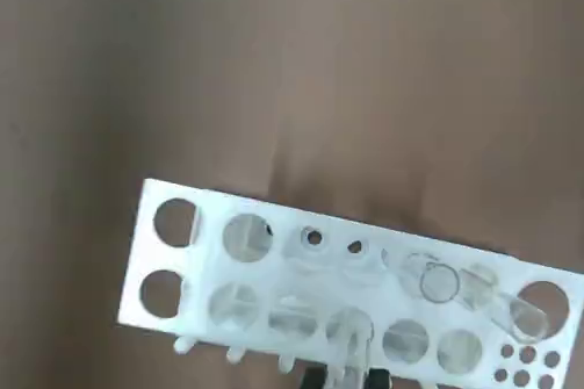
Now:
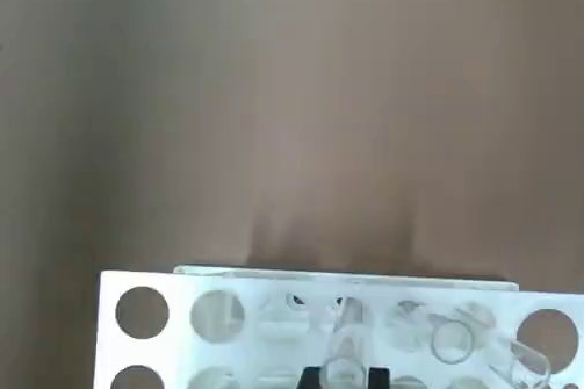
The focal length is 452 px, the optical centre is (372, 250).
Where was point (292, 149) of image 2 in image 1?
[313, 96]
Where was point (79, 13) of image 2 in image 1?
out of view
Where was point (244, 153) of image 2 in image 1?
[266, 96]
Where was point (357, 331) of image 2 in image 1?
[365, 275]
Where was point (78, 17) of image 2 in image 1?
out of view
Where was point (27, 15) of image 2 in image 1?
out of view
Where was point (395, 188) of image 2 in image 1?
[410, 145]
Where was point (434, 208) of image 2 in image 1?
[445, 168]
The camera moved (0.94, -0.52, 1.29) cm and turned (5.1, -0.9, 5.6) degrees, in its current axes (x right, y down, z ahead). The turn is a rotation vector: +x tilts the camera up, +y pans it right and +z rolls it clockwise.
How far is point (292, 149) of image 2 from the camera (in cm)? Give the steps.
Same point in image 1: (313, 96)
Lens distortion: small
Without the rotation = (313, 96) rotated by (-5.1, 0.9, -5.6) degrees = (309, 146)
Disparity in x = 309 - 292 = 17 px
Pixels from centre = 309 - 372 = -63 px
Depth = (focal length · move right - pixels from centre · move ahead) / disparity = (452 · 0.94 - (-63) · 1.29) / 17 = (424.88 - (-81.27)) / 17 = 506.15 / 17 = 29.8 cm
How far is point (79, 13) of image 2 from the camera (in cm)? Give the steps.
Same point in image 1: out of view, so can't triangulate
Depth by eye ≈ 28.2 cm
